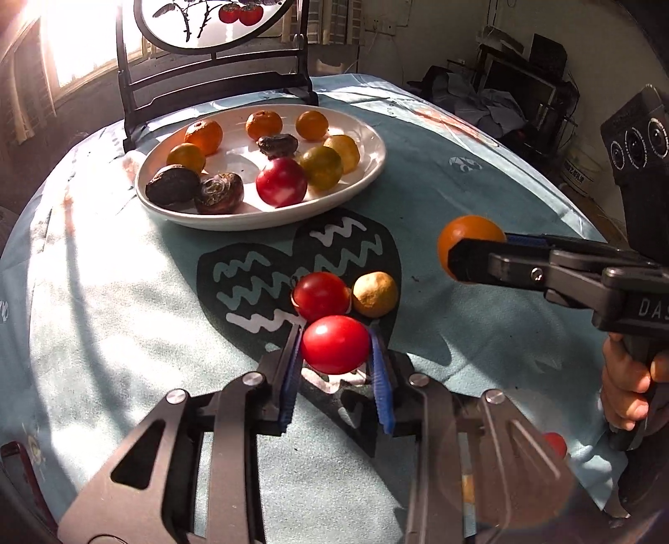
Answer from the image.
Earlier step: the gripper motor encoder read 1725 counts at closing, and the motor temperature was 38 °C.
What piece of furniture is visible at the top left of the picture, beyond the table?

A chair

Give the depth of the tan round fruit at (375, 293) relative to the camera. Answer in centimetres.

The tan round fruit at (375, 293) sits about 14.5 cm away.

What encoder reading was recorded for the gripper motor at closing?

1725 counts

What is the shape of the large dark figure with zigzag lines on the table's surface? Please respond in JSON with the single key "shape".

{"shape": "heart"}

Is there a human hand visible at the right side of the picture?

Yes, a human hand is visible at the right side.

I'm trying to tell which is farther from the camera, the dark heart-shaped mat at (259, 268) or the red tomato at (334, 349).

Looks like the dark heart-shaped mat.

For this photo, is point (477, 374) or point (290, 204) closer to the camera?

Point (477, 374) is closest.

